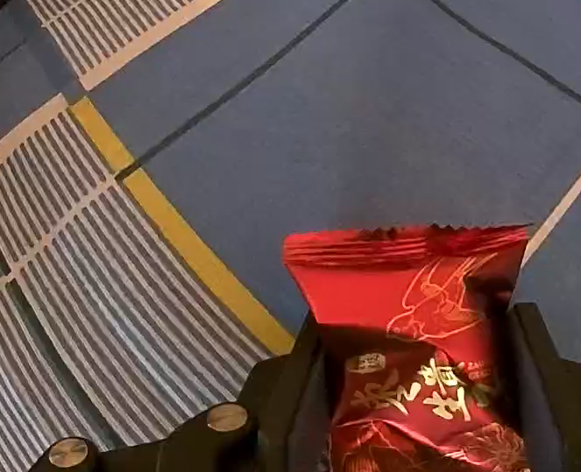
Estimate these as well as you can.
Query: What depth does the camera see pixel x=201, y=240 at (inches)?
Result: Roughly 5.4 in
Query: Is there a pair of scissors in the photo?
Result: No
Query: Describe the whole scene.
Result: A dark gripper holds a shiny red packet decorated with gold designs. Behind it is a blue surface patterned with dark lines, a yellow band and areas of pale and dark stripes.
Query: please estimate depth for the spot at x=435, y=45
In inches, please.
Result: Roughly 6.1 in
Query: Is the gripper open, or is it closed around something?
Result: Closed around something
Query: If you stretched a string from pixel x=288, y=163 straight to pixel x=46, y=37, how long would it be (inches)?
Result: Roughly 4.4 in
